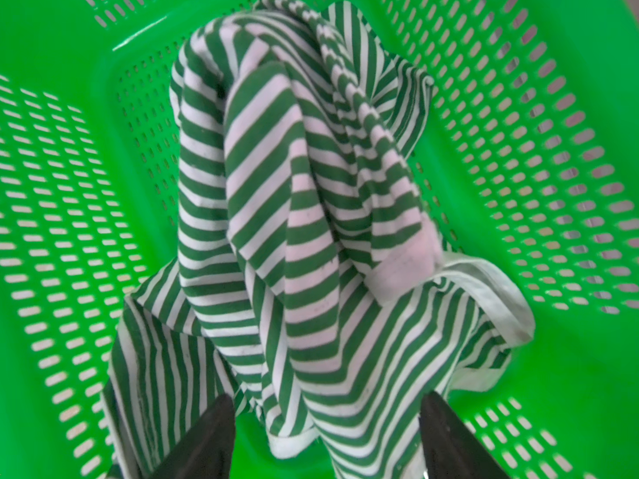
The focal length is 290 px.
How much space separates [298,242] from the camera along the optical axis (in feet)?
0.292

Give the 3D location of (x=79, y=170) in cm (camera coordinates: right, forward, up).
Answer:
(-14.1, 17.6, 3.8)

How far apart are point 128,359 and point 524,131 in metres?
0.208

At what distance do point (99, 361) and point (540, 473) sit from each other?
0.212m

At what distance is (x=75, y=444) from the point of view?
0.385ft

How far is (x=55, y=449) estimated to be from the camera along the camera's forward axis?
11.1 cm

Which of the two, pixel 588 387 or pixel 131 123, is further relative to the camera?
pixel 131 123

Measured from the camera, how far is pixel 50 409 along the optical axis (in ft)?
0.380

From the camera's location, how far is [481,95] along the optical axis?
5.92 inches

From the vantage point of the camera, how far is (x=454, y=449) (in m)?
0.067

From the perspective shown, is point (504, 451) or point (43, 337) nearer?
point (43, 337)

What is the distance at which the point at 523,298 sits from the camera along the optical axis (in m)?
0.176

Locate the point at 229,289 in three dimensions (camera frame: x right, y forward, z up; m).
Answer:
(-0.040, 0.134, -0.021)

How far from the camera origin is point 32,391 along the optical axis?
0.113 meters

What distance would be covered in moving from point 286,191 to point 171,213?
13.9 centimetres

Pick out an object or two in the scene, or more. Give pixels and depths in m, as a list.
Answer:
- green-and-white striped garment (293,207): 0.088 m

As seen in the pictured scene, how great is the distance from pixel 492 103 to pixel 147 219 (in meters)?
0.215

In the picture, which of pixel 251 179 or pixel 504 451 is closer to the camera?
pixel 251 179
